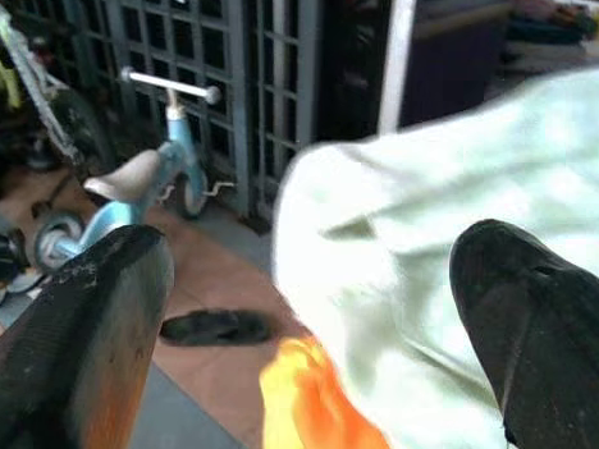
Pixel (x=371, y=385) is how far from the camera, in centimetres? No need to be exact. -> 17 centimetres
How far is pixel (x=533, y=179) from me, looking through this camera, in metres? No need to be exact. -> 0.18 metres
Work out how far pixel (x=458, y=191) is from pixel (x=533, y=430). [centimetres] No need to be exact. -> 11 centimetres
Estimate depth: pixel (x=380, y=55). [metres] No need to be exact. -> 1.08 metres
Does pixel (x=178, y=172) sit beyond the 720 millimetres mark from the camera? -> yes
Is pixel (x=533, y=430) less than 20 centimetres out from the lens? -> yes
